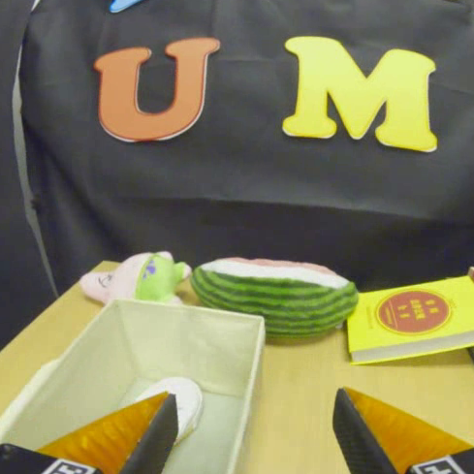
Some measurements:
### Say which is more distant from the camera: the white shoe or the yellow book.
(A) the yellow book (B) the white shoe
(A)

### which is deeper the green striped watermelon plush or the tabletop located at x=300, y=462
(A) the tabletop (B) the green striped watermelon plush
(B)

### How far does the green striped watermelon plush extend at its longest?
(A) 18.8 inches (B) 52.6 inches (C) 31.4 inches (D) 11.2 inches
(D)

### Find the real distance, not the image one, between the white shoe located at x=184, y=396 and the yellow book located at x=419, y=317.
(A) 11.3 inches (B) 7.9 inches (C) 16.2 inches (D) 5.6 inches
(C)

